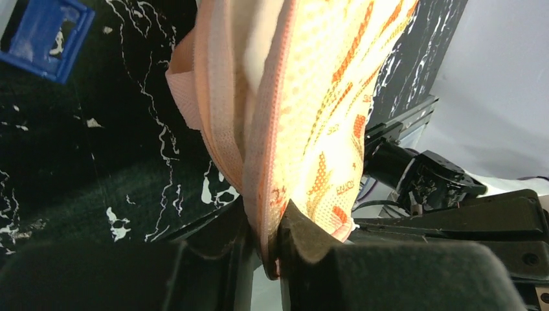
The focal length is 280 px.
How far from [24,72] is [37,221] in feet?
0.233

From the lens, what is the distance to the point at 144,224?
0.182 m

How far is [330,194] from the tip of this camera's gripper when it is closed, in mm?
57

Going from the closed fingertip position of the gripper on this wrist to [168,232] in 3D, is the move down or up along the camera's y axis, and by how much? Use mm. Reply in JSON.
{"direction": "down", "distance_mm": 36}

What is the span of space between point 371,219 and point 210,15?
0.600 feet

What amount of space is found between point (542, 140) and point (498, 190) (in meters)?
0.252

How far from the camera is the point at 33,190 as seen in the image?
4.97 inches

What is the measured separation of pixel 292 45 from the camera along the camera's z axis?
8.1 cm

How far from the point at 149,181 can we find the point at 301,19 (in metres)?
0.133

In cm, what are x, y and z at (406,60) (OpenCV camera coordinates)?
(19.3, -13.7, 39.0)

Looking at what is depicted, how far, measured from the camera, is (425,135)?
0.652 meters

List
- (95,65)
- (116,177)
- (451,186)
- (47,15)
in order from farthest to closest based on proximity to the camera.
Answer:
1. (451,186)
2. (116,177)
3. (95,65)
4. (47,15)

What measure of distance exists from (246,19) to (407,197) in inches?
14.47

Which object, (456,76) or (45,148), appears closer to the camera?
(45,148)

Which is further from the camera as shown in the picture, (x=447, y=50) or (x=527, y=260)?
(x=447, y=50)

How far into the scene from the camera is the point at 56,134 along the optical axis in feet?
0.402

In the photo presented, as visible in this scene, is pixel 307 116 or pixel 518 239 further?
pixel 518 239

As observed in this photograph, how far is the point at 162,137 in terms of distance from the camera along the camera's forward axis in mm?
163

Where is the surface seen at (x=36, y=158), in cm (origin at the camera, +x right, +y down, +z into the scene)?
(-10.2, 0.0, 12.1)

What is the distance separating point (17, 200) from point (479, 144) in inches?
28.27

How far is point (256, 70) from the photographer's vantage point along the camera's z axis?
101 millimetres

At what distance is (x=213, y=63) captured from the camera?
99 mm

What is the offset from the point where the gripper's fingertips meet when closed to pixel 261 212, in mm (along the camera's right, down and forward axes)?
(0, 1, -52)

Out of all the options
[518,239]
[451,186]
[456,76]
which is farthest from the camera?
[456,76]

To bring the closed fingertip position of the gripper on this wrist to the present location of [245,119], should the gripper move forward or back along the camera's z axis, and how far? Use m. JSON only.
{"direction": "back", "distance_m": 0.043}

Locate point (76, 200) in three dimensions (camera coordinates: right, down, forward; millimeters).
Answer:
(-99, 22, 142)

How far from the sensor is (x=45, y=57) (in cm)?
8.7
